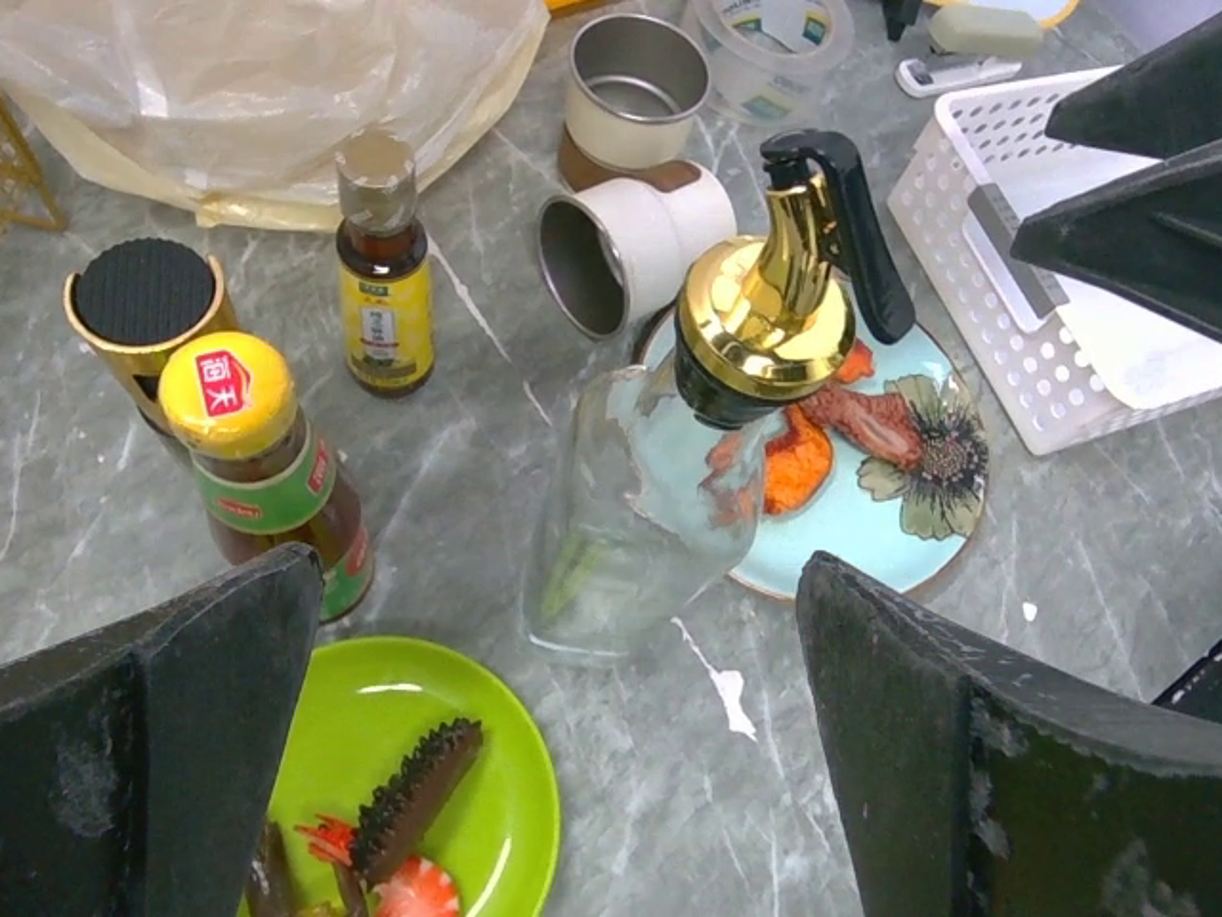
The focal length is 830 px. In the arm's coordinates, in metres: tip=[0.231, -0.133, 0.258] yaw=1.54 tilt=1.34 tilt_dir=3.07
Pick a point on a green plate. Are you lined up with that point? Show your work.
Green plate: at (487, 765)
Where the gripper would land if lowered straight down: (480, 728)
Offset right in the image ≈ 0.005 m
Offset up in the image ≈ -0.013 m
Image right, in the arm's axes = (cos(yaw), sin(yaw)) = (cos(1.54), sin(1.54)) = (0.031, 1.000)
Image up, in the arm's axes = (-sin(yaw), cos(yaw)) = (-1.000, 0.031)
Move = offset right × image right + offset up × image up = 0.005 × (0.031, 1.000) + (-0.013) × (-1.000, 0.031) = (0.013, 0.005) m
New position = tip + move = (0.231, -0.133) + (0.013, 0.005) = (0.244, -0.128) m
Distance to move = √(0.013² + 0.005²) = 0.014 m
Lined up (within 0.02 m)? 0.014 < 0.02, so yes
